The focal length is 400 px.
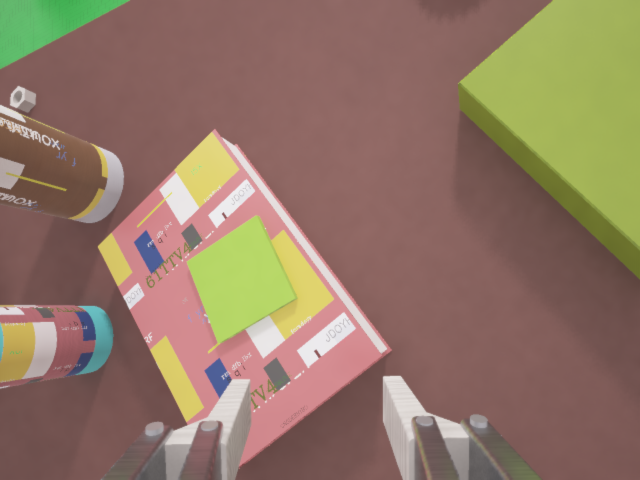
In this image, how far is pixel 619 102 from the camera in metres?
0.18

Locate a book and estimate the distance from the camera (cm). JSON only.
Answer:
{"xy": [263, 352], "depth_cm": 22.4}

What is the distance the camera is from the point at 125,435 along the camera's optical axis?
0.921 feet

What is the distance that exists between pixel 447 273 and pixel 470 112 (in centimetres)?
9.0

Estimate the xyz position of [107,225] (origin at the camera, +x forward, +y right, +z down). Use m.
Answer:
(0.318, -0.169, -0.012)

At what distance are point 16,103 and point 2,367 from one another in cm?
26.1

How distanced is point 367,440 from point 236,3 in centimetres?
31.7

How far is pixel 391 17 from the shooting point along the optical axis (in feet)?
0.84

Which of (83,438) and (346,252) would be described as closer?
(346,252)

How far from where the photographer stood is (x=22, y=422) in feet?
1.04

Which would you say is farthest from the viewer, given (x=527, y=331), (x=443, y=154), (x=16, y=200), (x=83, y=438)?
(x=83, y=438)

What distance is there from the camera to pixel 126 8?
349 mm

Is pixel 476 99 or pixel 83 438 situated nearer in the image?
pixel 476 99

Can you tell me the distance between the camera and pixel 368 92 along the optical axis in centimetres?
25.4

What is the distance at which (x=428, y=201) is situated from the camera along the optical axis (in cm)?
23.0

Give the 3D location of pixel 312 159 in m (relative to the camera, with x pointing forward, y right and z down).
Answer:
(0.261, -0.005, -0.053)

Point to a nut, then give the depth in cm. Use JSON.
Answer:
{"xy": [23, 99], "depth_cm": 36.5}

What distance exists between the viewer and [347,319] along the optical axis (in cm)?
21.0

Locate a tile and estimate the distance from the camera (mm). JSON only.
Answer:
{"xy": [241, 279], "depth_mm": 231}

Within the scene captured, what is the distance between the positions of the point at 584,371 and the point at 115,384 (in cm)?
29.6
